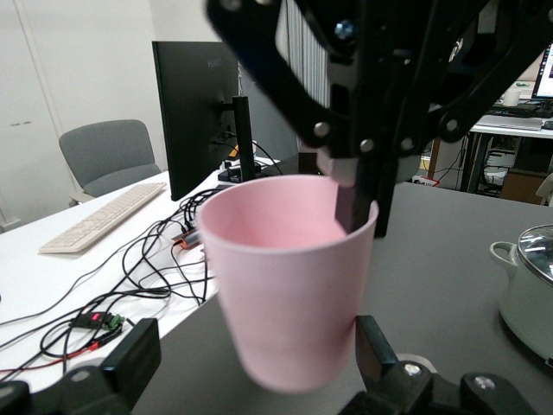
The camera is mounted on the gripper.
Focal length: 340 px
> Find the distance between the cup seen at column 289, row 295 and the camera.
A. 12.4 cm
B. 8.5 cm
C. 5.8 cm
A
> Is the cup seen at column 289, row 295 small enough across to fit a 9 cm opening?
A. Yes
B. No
A
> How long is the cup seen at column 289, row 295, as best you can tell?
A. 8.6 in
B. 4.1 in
B
